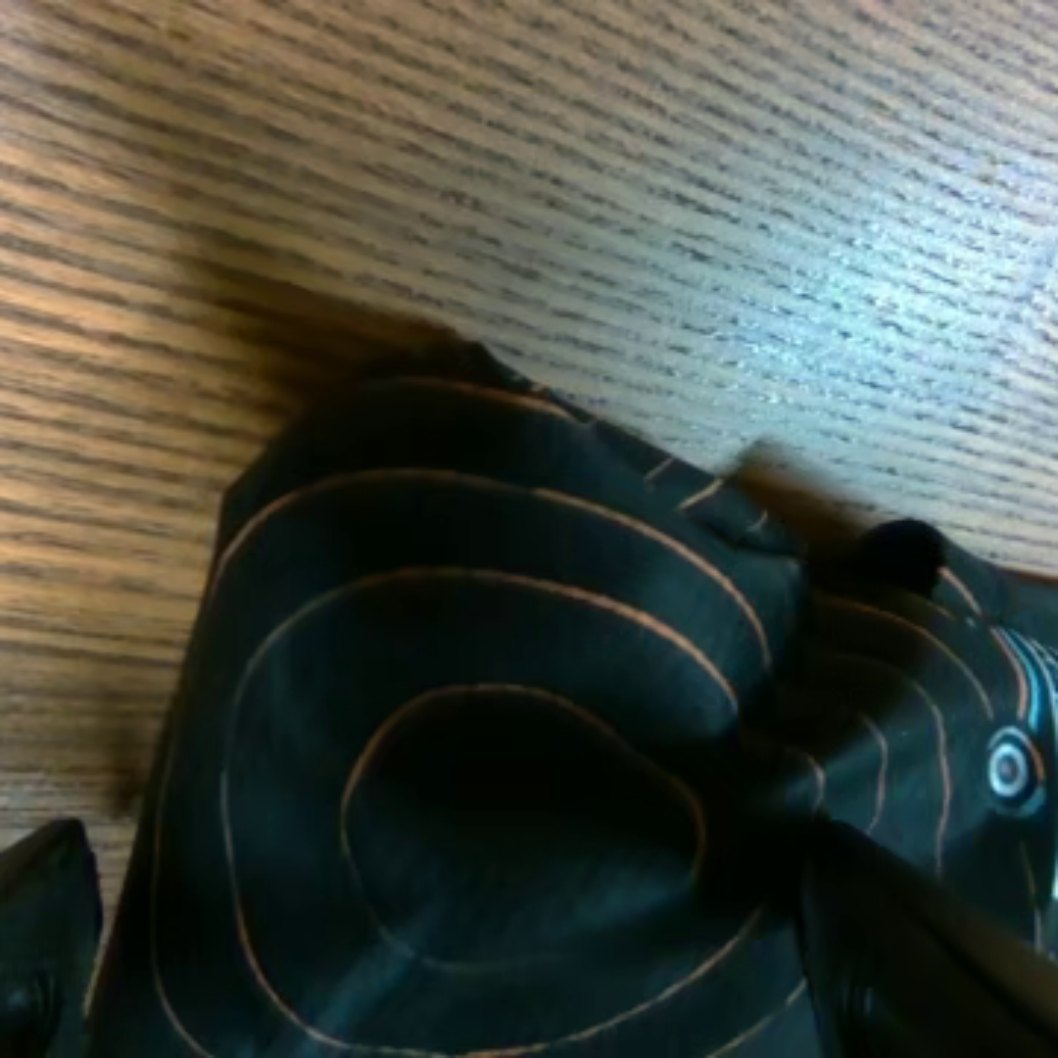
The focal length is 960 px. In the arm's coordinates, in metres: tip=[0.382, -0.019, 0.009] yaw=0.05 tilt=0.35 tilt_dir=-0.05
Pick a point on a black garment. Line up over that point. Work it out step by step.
Black garment: at (545, 689)
Spot straight below the gripper: (448, 869)
Error right in the image ≈ 0.006 m
Error up in the image ≈ 0.025 m
Image right, in the arm's axes = (cos(yaw), sin(yaw)) = (cos(0.05), sin(0.05)) = (0.999, 0.050)
Image up, in the arm's axes = (-sin(yaw), cos(yaw)) = (-0.050, 0.999)
Move = error right × image right + error up × image up = 0.006 × (0.999, 0.050) + 0.025 × (-0.050, 0.999) = (0.005, 0.025) m
New position = tip + move = (0.382, -0.019) + (0.005, 0.025) = (0.387, 0.006) m
Length of the move = √(0.005² + 0.025²) = 0.025 m
Lined up already (within 0.02 m)? 0.025 ≥ 0.02, so no
